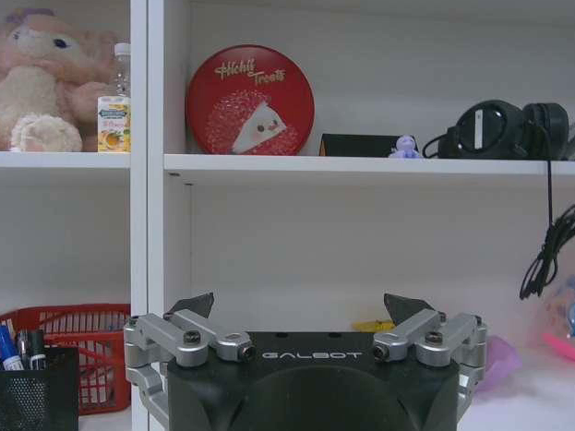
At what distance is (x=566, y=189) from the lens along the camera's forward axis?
73.3 centimetres

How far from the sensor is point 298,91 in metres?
0.601

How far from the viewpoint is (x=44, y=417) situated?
1.218ft

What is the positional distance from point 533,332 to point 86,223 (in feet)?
2.893

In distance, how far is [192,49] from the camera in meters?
0.649

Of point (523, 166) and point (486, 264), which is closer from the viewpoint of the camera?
point (523, 166)

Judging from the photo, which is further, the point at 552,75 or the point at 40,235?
the point at 552,75

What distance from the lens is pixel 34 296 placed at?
1.995 feet

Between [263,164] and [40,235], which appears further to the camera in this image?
[40,235]

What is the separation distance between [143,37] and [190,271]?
0.382 metres

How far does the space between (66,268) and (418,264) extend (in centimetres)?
64.0

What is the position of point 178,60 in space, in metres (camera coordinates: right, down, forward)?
(-0.158, -0.225, 0.521)

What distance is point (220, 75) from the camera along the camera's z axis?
0.584 metres

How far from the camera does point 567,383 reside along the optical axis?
57.4 centimetres

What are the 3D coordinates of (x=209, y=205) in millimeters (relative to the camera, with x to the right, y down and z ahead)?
(-142, -18, 651)

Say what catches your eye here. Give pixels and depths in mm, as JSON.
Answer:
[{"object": "red tin", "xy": [249, 101], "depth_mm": 589}]

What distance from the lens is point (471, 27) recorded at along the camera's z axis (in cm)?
71.9

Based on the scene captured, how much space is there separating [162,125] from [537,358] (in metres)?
0.753
